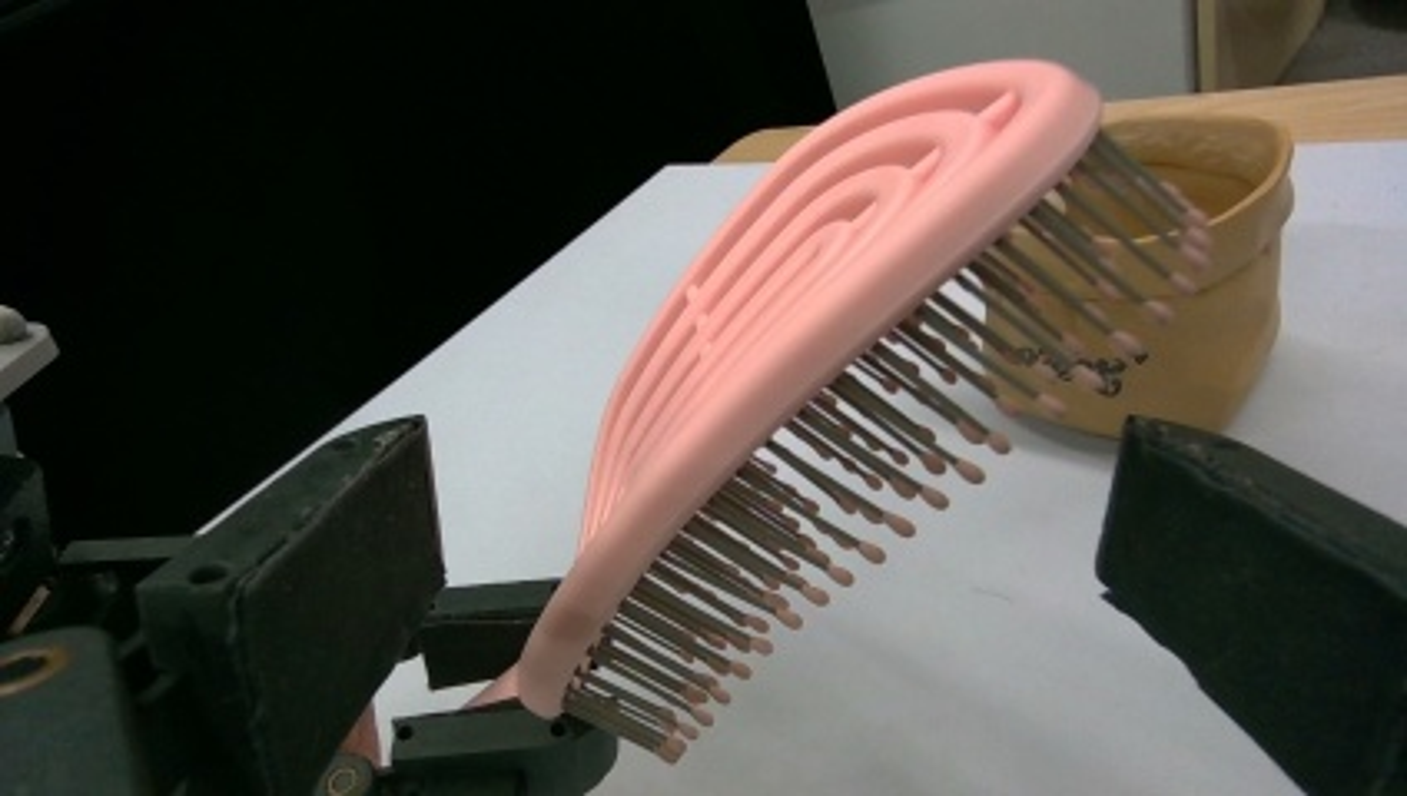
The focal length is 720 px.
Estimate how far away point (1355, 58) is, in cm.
137.2
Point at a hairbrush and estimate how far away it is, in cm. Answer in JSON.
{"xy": [950, 190], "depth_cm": 7.3}
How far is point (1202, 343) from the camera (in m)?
0.192
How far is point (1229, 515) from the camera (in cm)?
7.5
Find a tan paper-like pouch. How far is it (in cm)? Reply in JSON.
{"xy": [1219, 154], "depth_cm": 20.3}
